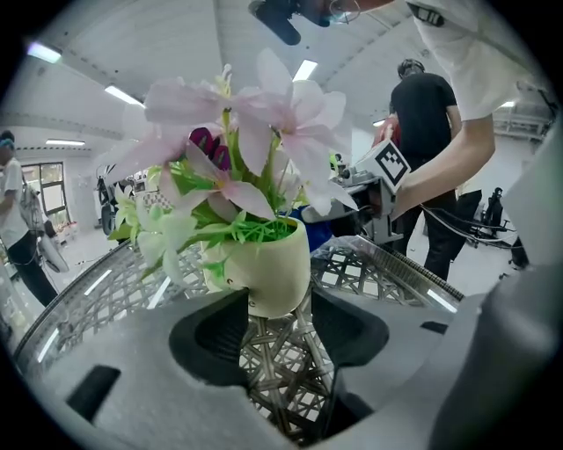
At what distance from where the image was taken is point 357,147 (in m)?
3.39

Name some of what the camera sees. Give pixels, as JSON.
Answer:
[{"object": "flower pot", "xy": [269, 268]}]

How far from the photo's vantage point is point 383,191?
0.17m

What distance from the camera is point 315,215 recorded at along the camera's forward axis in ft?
0.62

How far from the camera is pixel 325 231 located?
0.20 m

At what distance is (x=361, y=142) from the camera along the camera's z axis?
3335 millimetres

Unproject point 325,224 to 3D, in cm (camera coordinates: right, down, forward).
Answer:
(6.8, 0.0, 20.4)

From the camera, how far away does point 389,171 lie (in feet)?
0.52

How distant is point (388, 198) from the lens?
16.7 centimetres

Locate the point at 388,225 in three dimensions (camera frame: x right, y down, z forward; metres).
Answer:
(0.183, 0.002, 0.194)

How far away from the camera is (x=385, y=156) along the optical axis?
15.5cm
